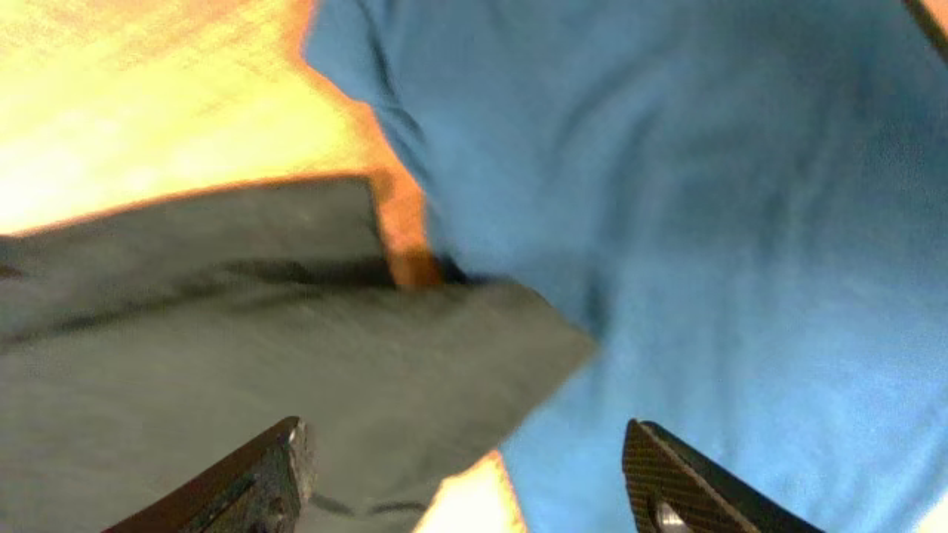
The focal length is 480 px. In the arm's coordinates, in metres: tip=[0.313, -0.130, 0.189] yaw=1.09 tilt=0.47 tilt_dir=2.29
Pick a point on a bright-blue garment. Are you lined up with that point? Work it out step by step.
Bright-blue garment: pixel (673, 154)
Spot straight below the gripper: (412, 327)
Error right in the image: about 0.171 m
Error up in the image: about 0.111 m
Image right, in the arm's axes = (cos(yaw), sin(yaw)) = (cos(1.09), sin(1.09)) = (0.462, 0.887)
Image up, in the arm's axes = (-sin(yaw), cos(yaw)) = (-0.887, 0.462)
Move = error right * image right + error up * image up = 0.171 * (0.462, 0.887) + 0.111 * (-0.887, 0.462) = (-0.019, 0.203) m
New position = tip + move = (0.313, -0.130) + (-0.019, 0.203) = (0.294, 0.073) m
Length of the move = sqrt((-0.019)^2 + 0.203^2) = 0.204 m
Lined up (within 0.02 m)? 0.204 >= 0.02, so no
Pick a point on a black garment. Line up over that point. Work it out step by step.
Black garment: pixel (209, 317)
Spot straight below the gripper: (412, 327)
Error right in the image: about -0.114 m
Error up in the image: about 0.005 m
Image right, in the arm's axes = (cos(yaw), sin(yaw)) = (cos(1.09), sin(1.09)) = (0.462, 0.887)
Image up, in the arm's axes = (-sin(yaw), cos(yaw)) = (-0.887, 0.462)
Move = error right * image right + error up * image up = -0.114 * (0.462, 0.887) + 0.005 * (-0.887, 0.462) = (-0.057, -0.099) m
New position = tip + move = (0.313, -0.130) + (-0.057, -0.099) = (0.256, -0.229) m
Length of the move = sqrt((-0.057)^2 + (-0.099)^2) = 0.114 m
Lined up before the move (within 0.02 m)? 0.114 >= 0.02, so no
